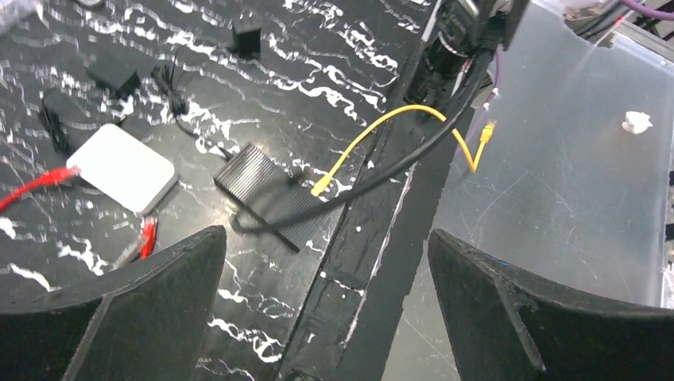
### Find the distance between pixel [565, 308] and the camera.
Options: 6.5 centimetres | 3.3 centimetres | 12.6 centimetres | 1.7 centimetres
6.5 centimetres

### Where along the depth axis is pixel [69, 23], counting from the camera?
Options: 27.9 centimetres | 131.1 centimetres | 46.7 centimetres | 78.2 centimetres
46.7 centimetres

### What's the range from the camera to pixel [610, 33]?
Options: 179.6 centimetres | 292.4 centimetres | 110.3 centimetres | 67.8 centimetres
67.8 centimetres

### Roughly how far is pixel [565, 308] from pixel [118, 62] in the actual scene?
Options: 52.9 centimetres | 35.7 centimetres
52.9 centimetres

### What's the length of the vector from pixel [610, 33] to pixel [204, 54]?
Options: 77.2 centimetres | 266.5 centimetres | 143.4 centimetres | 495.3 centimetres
77.2 centimetres

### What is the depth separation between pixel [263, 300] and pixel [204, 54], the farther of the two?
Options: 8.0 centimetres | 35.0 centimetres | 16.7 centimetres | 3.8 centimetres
8.0 centimetres

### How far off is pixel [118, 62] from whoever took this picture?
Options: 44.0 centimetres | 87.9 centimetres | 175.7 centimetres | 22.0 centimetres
44.0 centimetres

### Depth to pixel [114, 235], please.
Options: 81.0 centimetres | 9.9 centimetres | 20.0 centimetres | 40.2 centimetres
40.2 centimetres

